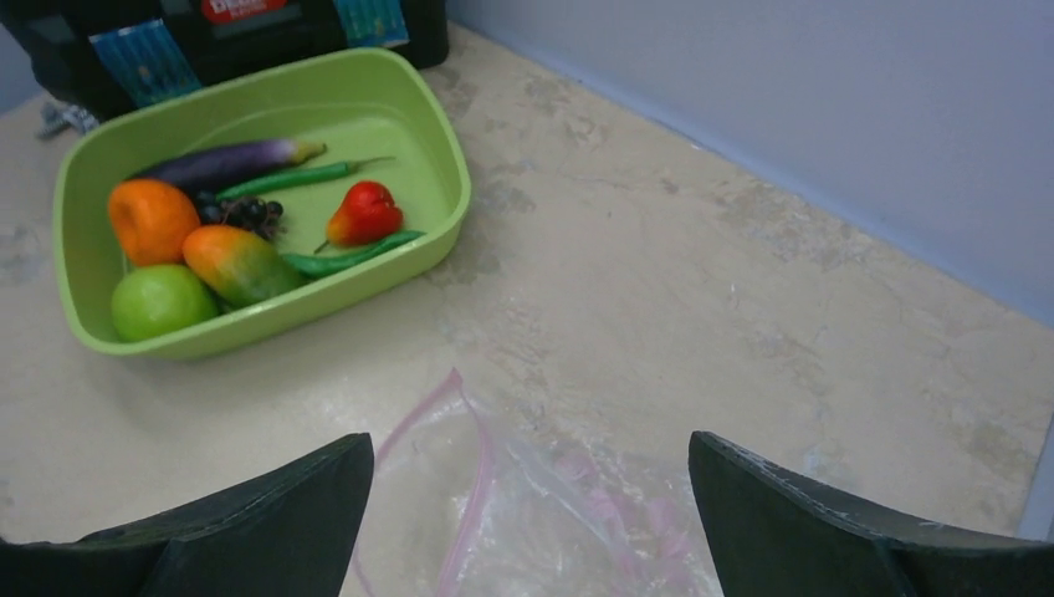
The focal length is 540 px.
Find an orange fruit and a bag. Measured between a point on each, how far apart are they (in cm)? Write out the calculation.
Orange fruit: at (155, 218), depth ≈ 46.1 cm
Bag: at (558, 516), depth ≈ 43.5 cm
Offset across the image ≈ 42.5 cm
Depth offset = 46.1 - 43.5 = 2.6 cm
Distance = √(offset across the image² + depth offset²) = √(42.5² + 2.6²) = 42.6 cm
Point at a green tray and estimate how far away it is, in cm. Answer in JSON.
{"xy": [349, 100], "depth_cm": 61.3}
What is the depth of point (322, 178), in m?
0.589
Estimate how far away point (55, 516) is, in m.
0.437
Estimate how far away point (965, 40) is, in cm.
40.5
